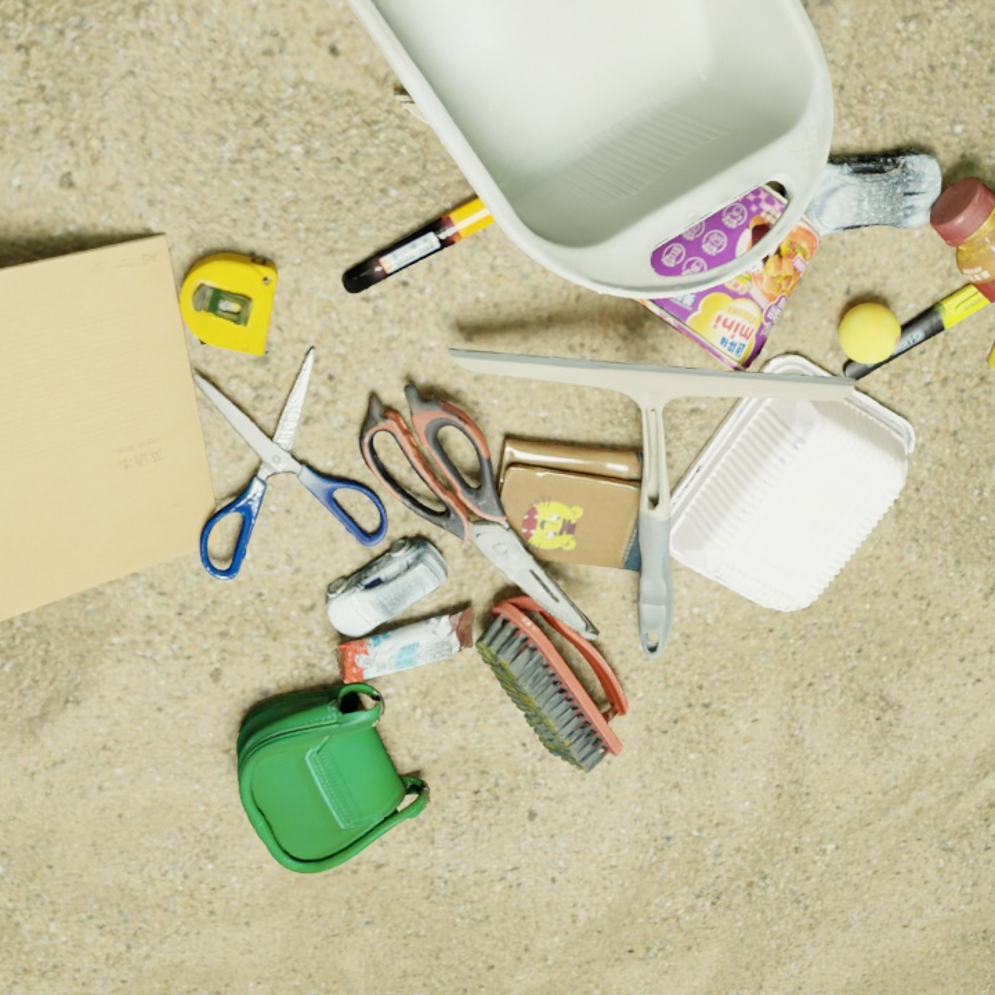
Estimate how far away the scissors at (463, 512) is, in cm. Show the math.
Opposite edges: (359, 448), (593, 624)
Actual size across the line of sight ~ 19.6 cm
Size in the image = sqrt((593 - 359)**2 + (624 - 448)**2) = 293 px
Focal length ~ 1270 px
Distance = focal length * actual size / size in the image = 1270 * 19.6 / 293 = 85.0 cm
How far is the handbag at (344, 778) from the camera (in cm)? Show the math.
Opposite edges: (271, 696), (351, 858)
Actual size across the line of sight ~ 13.1 cm
Size in the image = sqrt((351 - 271)**2 + (858 - 696)**2) = 181 px
Distance = focal length * actual size / size in the image = 1270 * 13.1 / 181 = 91.9 cm
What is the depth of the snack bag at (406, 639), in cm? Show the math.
Opposite edges: (339, 666), (472, 628)
Actual size across the line of sight ~ 9.8 cm
Size in the image = sqrt((472 - 339)**2 + (666 - 628)**2) = 138 px
Distance = focal length * actual size / size in the image = 1270 * 9.8 / 138 = 90.2 cm
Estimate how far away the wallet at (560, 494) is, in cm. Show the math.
Opposite edges: (500, 502), (639, 502)
Actual size across the line of sight ~ 9.6 cm
Size in the image = 639 - 500 = 139 px
Distance = focal length * actual size / size in the image = 1270 * 9.6 / 139 = 87.7 cm
